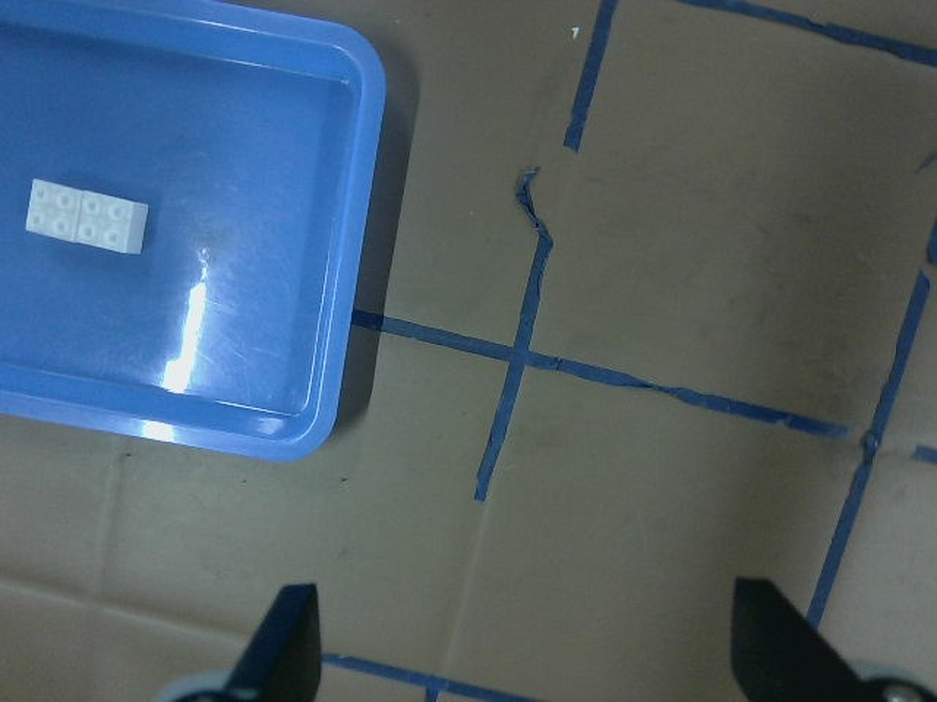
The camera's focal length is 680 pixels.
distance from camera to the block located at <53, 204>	0.42 m.
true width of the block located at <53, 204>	0.03 m.
